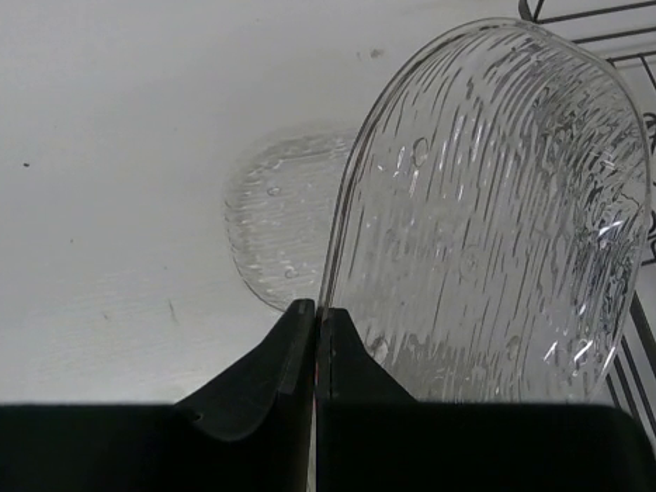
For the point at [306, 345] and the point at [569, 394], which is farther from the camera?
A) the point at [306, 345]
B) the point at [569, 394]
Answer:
B) the point at [569, 394]
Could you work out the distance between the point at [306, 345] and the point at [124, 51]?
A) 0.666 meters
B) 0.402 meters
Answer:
B) 0.402 meters
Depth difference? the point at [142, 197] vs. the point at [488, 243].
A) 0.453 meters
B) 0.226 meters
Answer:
B) 0.226 meters
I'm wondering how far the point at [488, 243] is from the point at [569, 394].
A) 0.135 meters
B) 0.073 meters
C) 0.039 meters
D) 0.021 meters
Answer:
B) 0.073 meters
